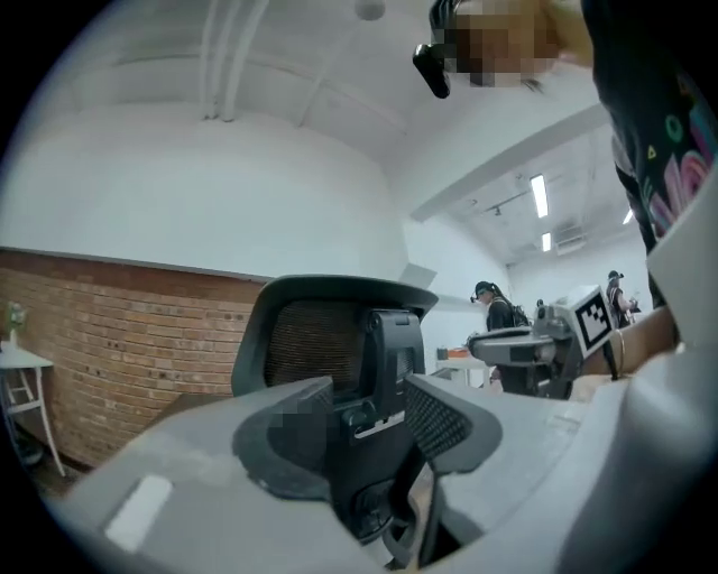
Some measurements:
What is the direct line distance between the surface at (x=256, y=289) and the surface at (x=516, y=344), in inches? 41.6 inches.
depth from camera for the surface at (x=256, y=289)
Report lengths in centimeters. 86.2 centimeters.
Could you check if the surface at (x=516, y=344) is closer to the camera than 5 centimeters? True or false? False.
